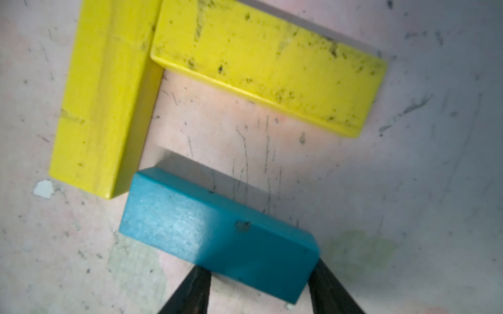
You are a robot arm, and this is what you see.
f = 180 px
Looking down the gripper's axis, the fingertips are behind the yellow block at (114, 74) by 0.017 m.
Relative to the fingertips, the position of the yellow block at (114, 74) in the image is higher.
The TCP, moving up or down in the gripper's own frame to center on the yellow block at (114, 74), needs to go 0.086 m up.
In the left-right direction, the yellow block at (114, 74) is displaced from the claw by 0.058 m left.
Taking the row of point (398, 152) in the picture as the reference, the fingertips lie below it.
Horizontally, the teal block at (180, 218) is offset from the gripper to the left.
